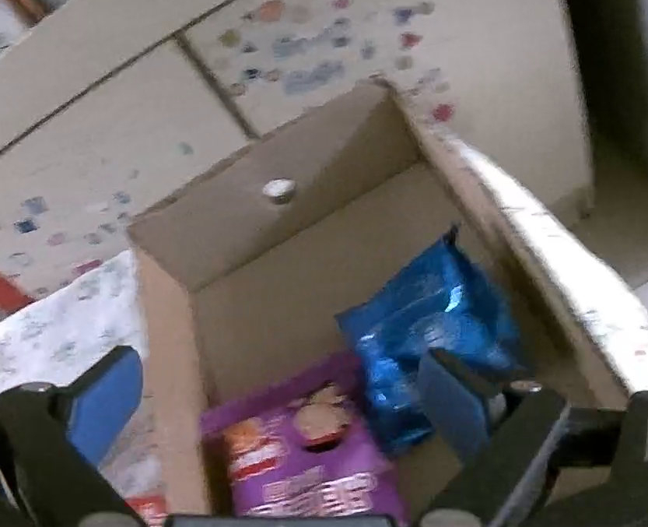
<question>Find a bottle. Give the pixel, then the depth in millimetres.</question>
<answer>Not found</answer>
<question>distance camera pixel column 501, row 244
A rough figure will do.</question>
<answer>Roughly 284 mm</answer>
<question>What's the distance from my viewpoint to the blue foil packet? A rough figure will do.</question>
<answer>Roughly 249 mm</answer>
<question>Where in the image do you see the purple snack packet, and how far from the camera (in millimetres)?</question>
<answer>column 309, row 452, 255 mm</answer>
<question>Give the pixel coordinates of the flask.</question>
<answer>Not in frame</answer>
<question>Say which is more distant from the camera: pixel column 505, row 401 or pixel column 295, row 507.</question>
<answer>Pixel column 295, row 507</answer>
